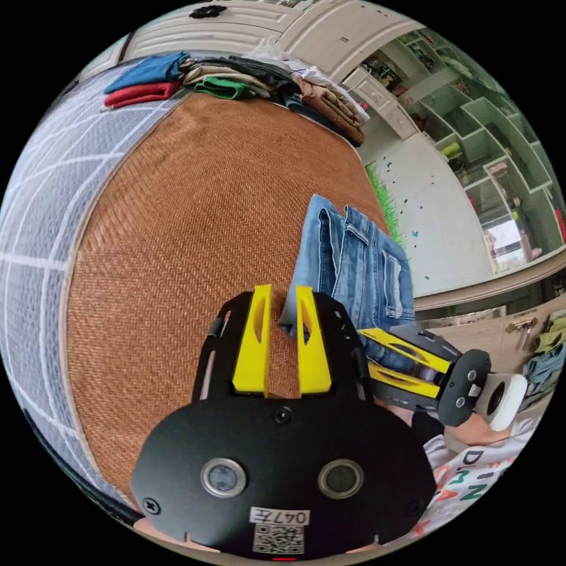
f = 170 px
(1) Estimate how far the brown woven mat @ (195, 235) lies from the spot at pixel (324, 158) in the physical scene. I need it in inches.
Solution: 19.4 inches
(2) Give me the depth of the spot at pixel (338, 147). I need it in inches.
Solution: 20.6 inches
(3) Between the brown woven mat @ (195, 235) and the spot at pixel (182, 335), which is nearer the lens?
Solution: the spot at pixel (182, 335)
